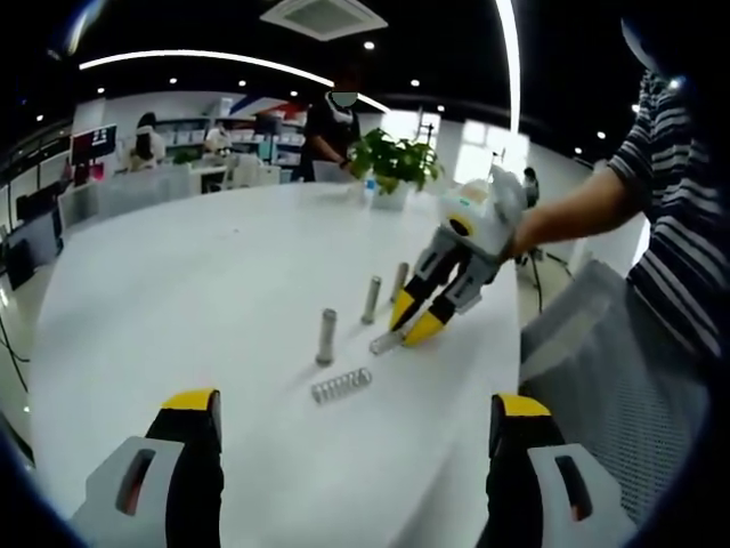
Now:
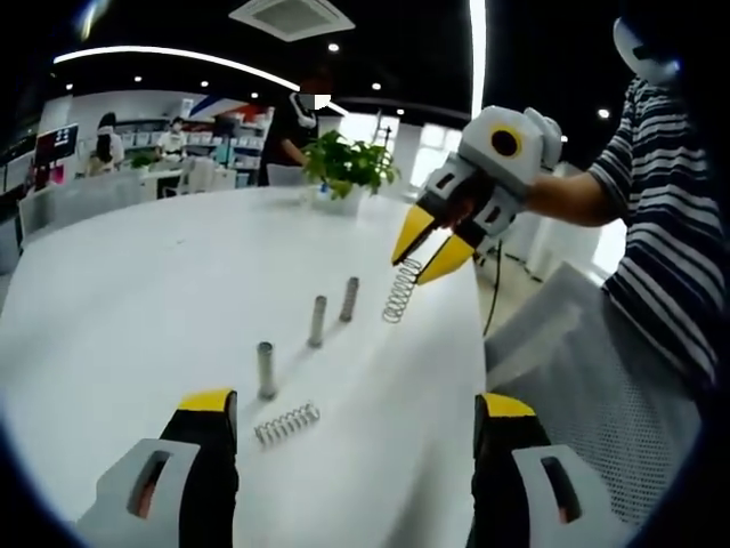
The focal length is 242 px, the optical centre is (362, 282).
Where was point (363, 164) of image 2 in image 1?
[408, 161]
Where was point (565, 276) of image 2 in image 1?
[594, 270]
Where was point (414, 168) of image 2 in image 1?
[457, 165]
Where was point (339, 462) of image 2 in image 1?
[384, 422]
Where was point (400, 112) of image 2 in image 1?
[441, 108]
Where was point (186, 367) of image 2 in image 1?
[247, 336]
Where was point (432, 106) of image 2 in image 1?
[472, 102]
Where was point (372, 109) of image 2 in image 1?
[413, 105]
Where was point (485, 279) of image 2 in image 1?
[526, 279]
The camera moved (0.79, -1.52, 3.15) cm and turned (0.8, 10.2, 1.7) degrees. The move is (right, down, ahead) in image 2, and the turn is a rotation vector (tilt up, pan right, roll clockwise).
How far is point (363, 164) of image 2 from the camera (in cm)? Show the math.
In image 1: (408, 161)
Lens distortion: too large to triangulate
Estimated depth ~ 81.8 cm
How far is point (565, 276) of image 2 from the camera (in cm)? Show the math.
In image 1: (594, 270)
Lens distortion: too large to triangulate
Estimated depth ~ 24.0 cm
